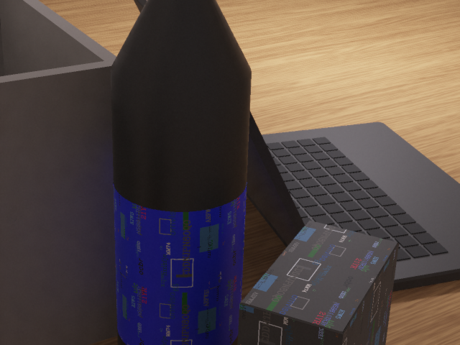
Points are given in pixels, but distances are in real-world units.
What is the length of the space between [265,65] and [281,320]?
83.8 cm

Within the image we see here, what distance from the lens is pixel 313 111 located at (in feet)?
3.702

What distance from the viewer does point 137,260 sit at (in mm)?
582

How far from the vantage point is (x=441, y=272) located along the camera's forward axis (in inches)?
30.50

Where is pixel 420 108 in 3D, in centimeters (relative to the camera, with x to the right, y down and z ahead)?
(24.3, -8.2, 115.2)

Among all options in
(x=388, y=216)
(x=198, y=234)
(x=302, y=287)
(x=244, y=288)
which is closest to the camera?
(x=302, y=287)

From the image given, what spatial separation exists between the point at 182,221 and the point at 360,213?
341mm

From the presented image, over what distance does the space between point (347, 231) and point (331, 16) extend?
100.6 centimetres

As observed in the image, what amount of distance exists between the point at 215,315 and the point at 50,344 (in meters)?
0.144

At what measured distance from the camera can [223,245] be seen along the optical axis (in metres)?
0.580

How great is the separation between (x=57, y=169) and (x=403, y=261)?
13.05 inches

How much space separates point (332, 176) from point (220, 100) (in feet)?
1.382

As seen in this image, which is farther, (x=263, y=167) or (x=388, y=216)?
(x=388, y=216)

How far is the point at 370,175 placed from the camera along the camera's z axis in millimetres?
942

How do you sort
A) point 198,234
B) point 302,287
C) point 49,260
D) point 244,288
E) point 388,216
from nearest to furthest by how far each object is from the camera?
point 302,287 < point 198,234 < point 49,260 < point 244,288 < point 388,216

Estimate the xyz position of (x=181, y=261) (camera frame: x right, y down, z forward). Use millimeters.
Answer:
(-31, 56, 573)

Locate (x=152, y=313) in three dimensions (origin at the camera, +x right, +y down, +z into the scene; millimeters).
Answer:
(-51, 93, 593)

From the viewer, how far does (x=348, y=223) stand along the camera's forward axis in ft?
2.768

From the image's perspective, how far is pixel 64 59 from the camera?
0.680m

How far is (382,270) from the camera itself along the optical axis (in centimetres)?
52.1

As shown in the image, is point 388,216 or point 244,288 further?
point 388,216

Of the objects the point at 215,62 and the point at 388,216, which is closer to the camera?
the point at 215,62

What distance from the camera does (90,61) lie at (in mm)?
633
